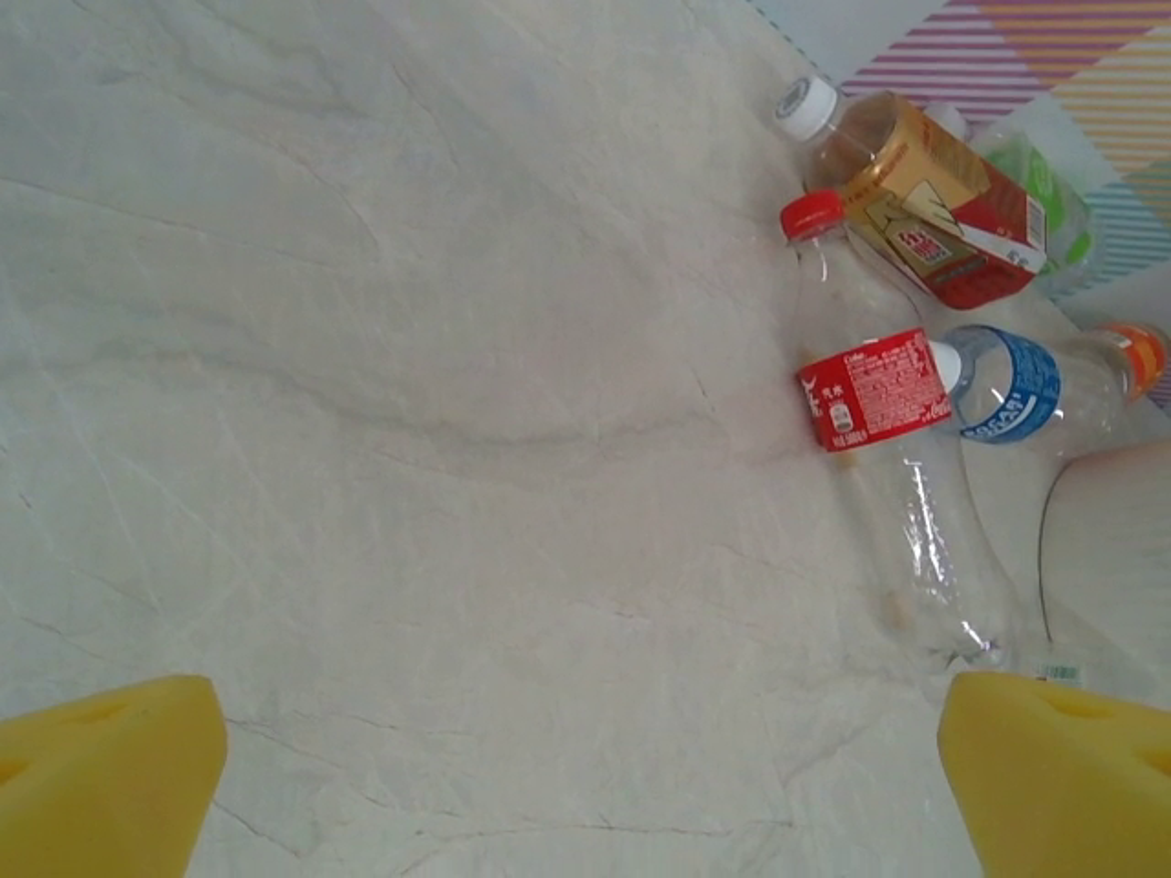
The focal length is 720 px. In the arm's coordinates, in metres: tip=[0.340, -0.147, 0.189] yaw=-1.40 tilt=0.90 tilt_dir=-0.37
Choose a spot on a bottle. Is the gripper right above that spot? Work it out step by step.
Bottle: pixel (1054, 397)
Spot straight below the gripper: (291, 676)
Offset right in the image ~ 0.371 m
Offset up in the image ~ 0.139 m
Image right, in the arm's axes = (cos(yaw), sin(yaw)) = (cos(-1.40), sin(-1.40)) = (0.170, -0.985)
Image up, in the arm's axes = (-sin(yaw), cos(yaw)) = (0.985, 0.170)
Move = offset right * image right + offset up * image up = 0.371 * (0.170, -0.985) + 0.139 * (0.985, 0.170) = (0.200, -0.342) m
Target = tip + move = (0.340, -0.147) + (0.200, -0.342) = (0.540, -0.489) m
Length of the move = sqrt(0.200**2 + (-0.342)**2) = 0.396 m
Lined up (within 0.02 m)? 0.396 >= 0.02, so no
